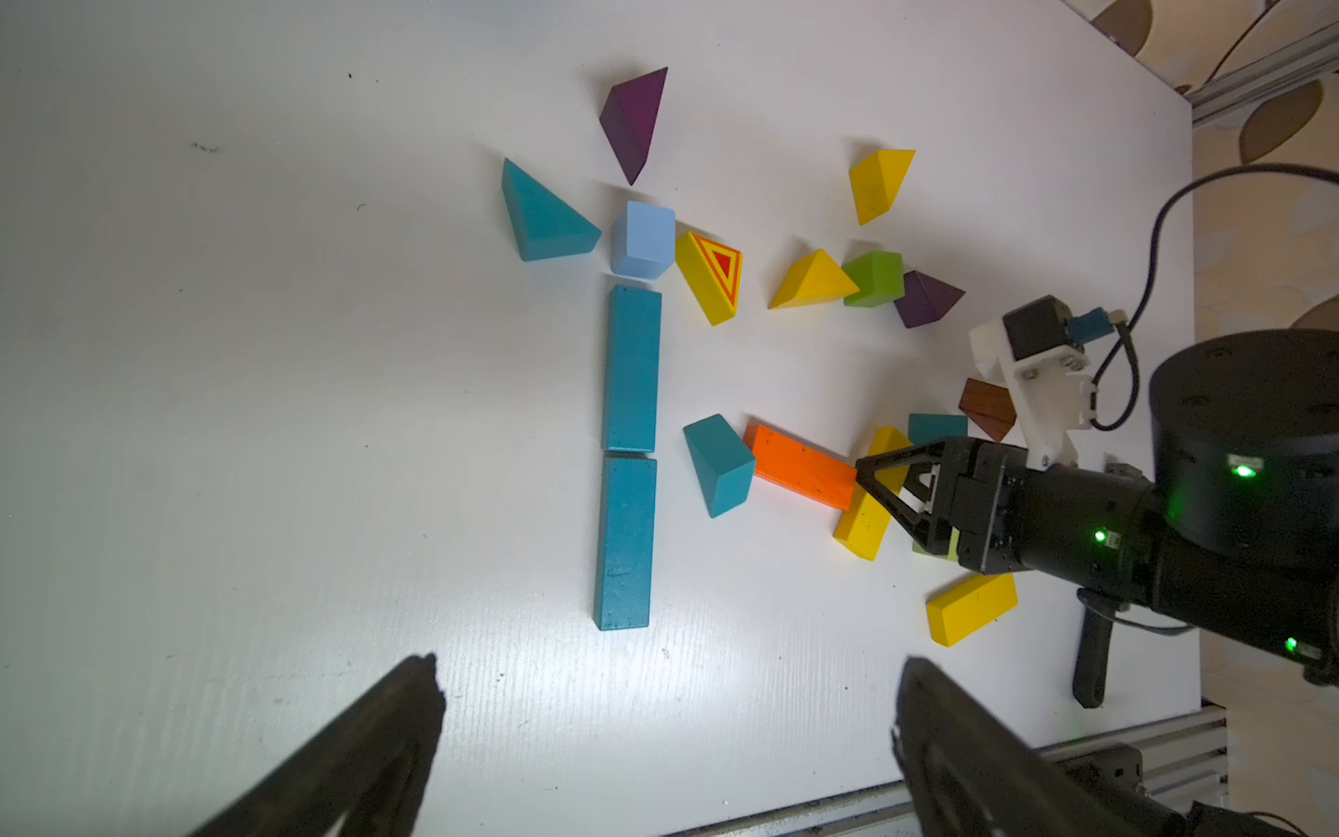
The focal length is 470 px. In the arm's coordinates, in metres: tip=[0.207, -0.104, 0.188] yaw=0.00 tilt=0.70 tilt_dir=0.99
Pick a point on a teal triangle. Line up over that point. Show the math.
Teal triangle: pixel (551, 228)
Going straight down, the gripper lands at: (533, 547)
Offset right in the picture ≈ 0.000 m
Offset up in the picture ≈ 0.155 m
Picture right, in the arm's axes = (cos(yaw), sin(yaw)) = (cos(0.00), sin(0.00)) = (1.000, 0.000)
Picture up, in the arm's axes = (-sin(yaw), cos(yaw)) = (0.000, 1.000)
Move = offset right × picture right + offset up × picture up = 0.000 × (1.000, 0.000) + 0.155 × (0.000, 1.000) = (0.000, 0.155) m
Target = tip + move = (0.207, -0.104) + (0.000, 0.155) = (0.207, 0.051) m
Length of the move = √(0.000² + 0.155²) = 0.155 m
Lined up before the move (within 0.02 m)? 0.155 ≥ 0.02, so no
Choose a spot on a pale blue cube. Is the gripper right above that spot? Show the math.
Pale blue cube: pixel (644, 228)
Going straight down, the gripper lands at: (533, 547)
Offset right in the picture ≈ 0.050 m
Offset up in the picture ≈ 0.164 m
Picture right, in the arm's axes = (cos(yaw), sin(yaw)) = (cos(0.00), sin(0.00)) = (1.000, 0.000)
Picture up, in the arm's axes = (-sin(yaw), cos(yaw)) = (0.000, 1.000)
Move = offset right × picture right + offset up × picture up = 0.050 × (1.000, 0.000) + 0.164 × (0.000, 1.000) = (0.050, 0.164) m
Target = tip + move = (0.207, -0.104) + (0.050, 0.164) = (0.257, 0.060) m
Length of the move = √(0.050² + 0.164²) = 0.171 m
Lined up (within 0.02 m)? 0.171 ≥ 0.02, so no
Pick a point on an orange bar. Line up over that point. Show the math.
Orange bar: pixel (792, 466)
Going straight down, the gripper lands at: (533, 547)
Offset right in the picture ≈ 0.165 m
Offset up in the picture ≈ 0.040 m
Picture right, in the arm's axes = (cos(yaw), sin(yaw)) = (cos(0.00), sin(0.00)) = (1.000, 0.000)
Picture up, in the arm's axes = (-sin(yaw), cos(yaw)) = (0.000, 1.000)
Move = offset right × picture right + offset up × picture up = 0.165 × (1.000, 0.000) + 0.040 × (0.000, 1.000) = (0.165, 0.040) m
Target = tip + move = (0.207, -0.104) + (0.165, 0.040) = (0.372, -0.064) m
Length of the move = √(0.165² + 0.040²) = 0.170 m
Lined up before the move (within 0.02 m)? 0.170 ≥ 0.02, so no
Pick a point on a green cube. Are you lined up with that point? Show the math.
Green cube: pixel (876, 271)
Going straight down, the gripper lands at: (533, 547)
Offset right in the picture ≈ 0.224 m
Offset up in the picture ≈ 0.168 m
Picture right, in the arm's axes = (cos(yaw), sin(yaw)) = (cos(0.00), sin(0.00)) = (1.000, 0.000)
Picture up, in the arm's axes = (-sin(yaw), cos(yaw)) = (0.000, 1.000)
Move = offset right × picture right + offset up × picture up = 0.224 × (1.000, 0.000) + 0.168 × (0.000, 1.000) = (0.224, 0.168) m
Target = tip + move = (0.207, -0.104) + (0.224, 0.168) = (0.431, 0.064) m
Length of the move = √(0.224² + 0.168²) = 0.280 m
Lined up (within 0.02 m)? 0.280 ≥ 0.02, so no
